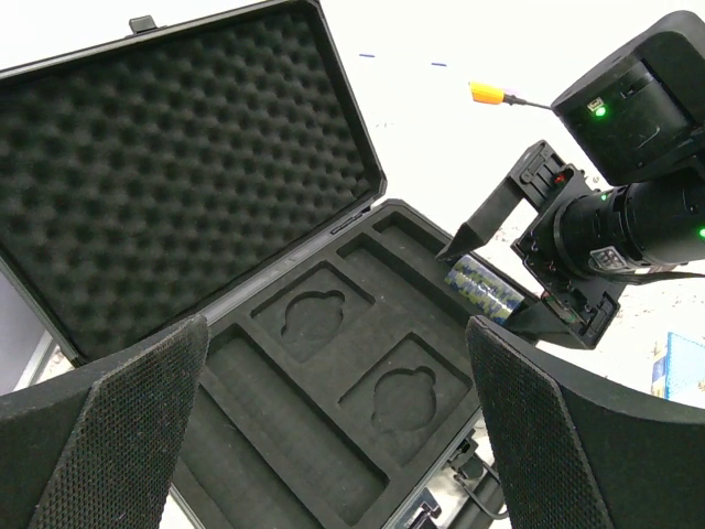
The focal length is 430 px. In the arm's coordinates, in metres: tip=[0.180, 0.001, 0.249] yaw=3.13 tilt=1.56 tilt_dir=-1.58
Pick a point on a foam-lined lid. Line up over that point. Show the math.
Foam-lined lid: at (174, 157)
Where the gripper would land: (316, 476)
Gap right in the image ≈ -0.132 m
Gap up in the image ≈ 0.214 m
Image right, in the arm's axes = (cos(yaw), sin(yaw)) = (cos(3.13), sin(3.13)) = (-1.000, 0.012)
Image up, in the arm's axes = (-sin(yaw), cos(yaw)) = (-0.012, -1.000)
Move = gap right × image right + gap up × image up = -0.132 × (-1.000, 0.012) + 0.214 × (-0.012, -1.000) = (0.129, -0.216) m
New position = tip + move = (0.180, 0.001) + (0.129, -0.216) = (0.309, -0.215) m
Length of the move = √(0.129² + (-0.216)²) = 0.252 m
Lined up already (within 0.02 m)? 0.252 ≥ 0.02, so no
